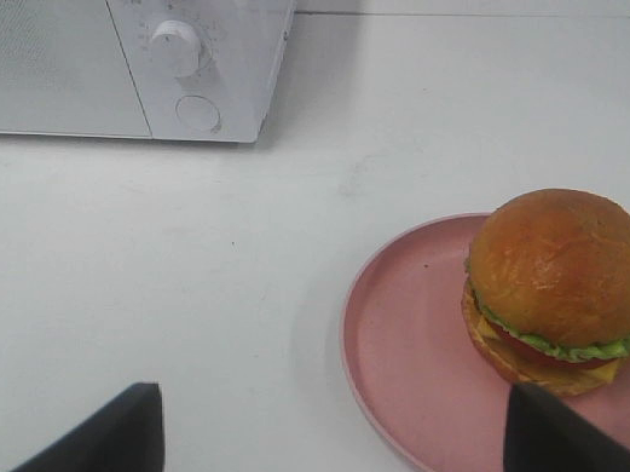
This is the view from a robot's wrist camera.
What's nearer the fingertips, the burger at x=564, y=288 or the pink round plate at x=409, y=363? the burger
